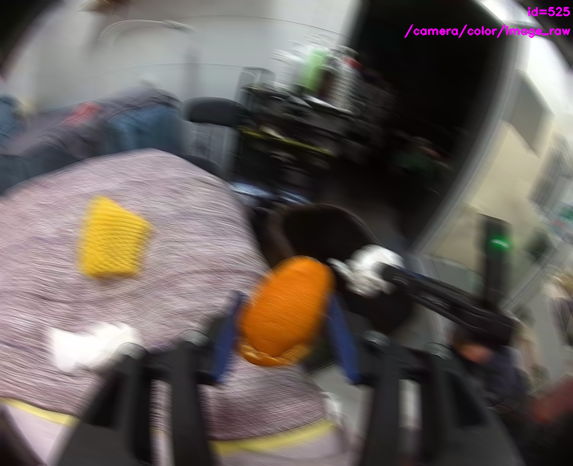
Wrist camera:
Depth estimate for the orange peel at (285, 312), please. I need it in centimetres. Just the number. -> 9.5
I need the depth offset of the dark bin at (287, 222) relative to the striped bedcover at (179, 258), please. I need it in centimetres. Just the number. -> 21.2
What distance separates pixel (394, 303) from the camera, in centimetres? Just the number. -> 38.6
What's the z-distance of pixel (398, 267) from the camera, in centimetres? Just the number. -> 22.8
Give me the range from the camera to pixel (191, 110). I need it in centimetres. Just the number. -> 83.2
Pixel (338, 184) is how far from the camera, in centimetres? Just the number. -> 218.0
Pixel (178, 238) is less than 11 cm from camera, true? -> no
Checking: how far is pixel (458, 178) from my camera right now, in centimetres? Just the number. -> 106.9
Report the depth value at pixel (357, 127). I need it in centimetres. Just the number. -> 243.1
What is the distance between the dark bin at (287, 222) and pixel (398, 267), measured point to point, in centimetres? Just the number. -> 24.1
